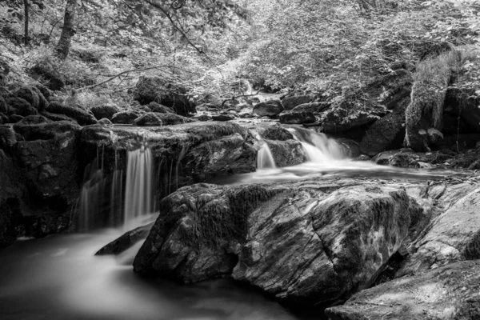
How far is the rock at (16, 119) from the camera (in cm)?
757.0
